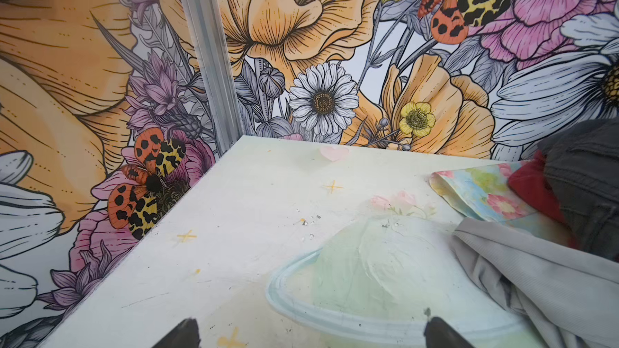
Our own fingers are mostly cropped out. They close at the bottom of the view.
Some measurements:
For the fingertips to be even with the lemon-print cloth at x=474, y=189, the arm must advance 211 mm.
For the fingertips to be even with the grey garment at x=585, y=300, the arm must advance 51 mm.
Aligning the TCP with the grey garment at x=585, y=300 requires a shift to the right.
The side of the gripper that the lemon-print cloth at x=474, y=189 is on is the right.
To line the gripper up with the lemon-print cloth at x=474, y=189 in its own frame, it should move 213 mm to the right and 36 mm down.
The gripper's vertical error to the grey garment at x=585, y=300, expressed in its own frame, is 43 mm down.
